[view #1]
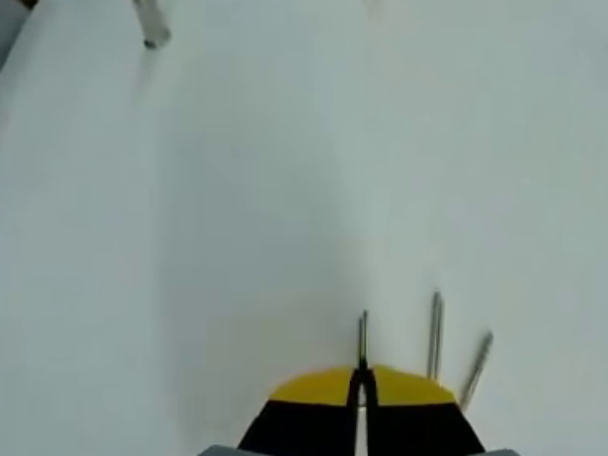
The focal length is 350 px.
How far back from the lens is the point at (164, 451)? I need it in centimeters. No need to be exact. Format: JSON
{"estimate_cm": 12}
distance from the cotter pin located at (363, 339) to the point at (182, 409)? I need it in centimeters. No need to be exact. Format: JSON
{"estimate_cm": 8}
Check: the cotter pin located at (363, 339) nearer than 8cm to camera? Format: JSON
{"estimate": false}
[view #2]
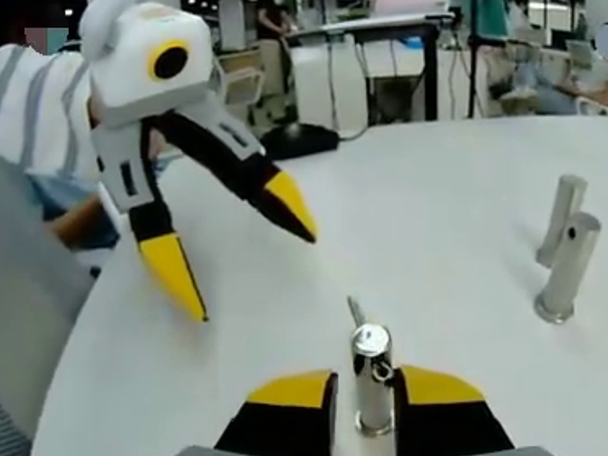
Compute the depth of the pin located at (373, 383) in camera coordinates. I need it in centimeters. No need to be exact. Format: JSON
{"estimate_cm": 11}
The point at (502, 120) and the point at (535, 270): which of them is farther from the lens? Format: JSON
{"estimate": "point at (502, 120)"}
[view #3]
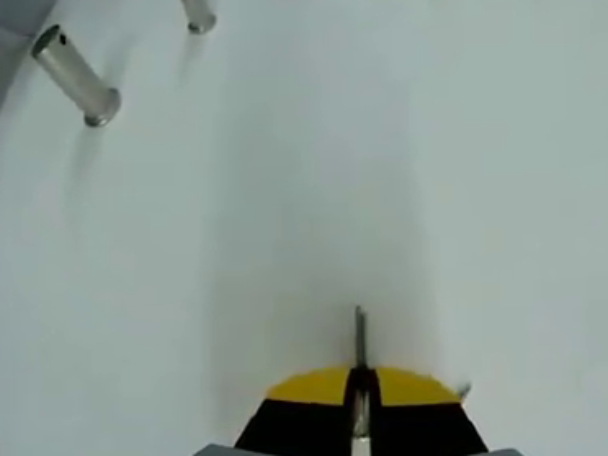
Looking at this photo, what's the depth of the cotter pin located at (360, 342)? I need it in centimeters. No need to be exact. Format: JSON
{"estimate_cm": 12}
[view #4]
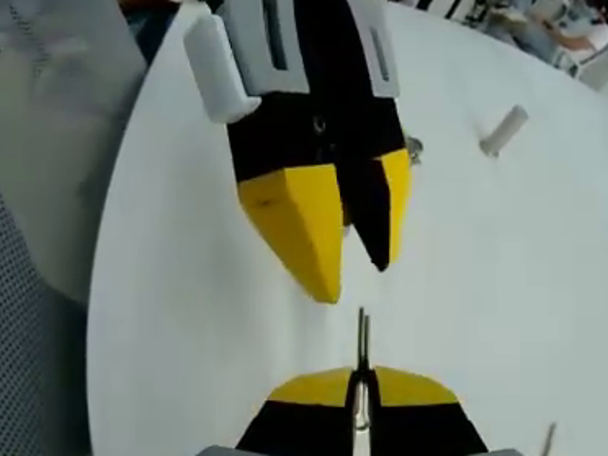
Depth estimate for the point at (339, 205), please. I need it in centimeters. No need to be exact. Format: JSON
{"estimate_cm": 10}
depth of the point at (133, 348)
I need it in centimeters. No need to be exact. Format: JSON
{"estimate_cm": 17}
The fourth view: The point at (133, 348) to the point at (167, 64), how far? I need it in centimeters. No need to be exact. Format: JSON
{"estimate_cm": 25}
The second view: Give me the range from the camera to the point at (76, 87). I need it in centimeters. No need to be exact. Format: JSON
{"estimate_cm": 20}
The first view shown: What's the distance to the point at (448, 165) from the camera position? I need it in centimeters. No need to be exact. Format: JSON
{"estimate_cm": 16}
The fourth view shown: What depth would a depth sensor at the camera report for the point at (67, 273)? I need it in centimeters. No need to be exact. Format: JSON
{"estimate_cm": 19}
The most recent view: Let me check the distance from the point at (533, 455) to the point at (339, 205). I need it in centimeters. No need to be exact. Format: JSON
{"estimate_cm": 24}
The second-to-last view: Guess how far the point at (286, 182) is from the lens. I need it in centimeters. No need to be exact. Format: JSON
{"estimate_cm": 15}
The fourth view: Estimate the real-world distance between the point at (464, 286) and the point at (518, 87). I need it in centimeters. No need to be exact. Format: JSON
{"estimate_cm": 42}
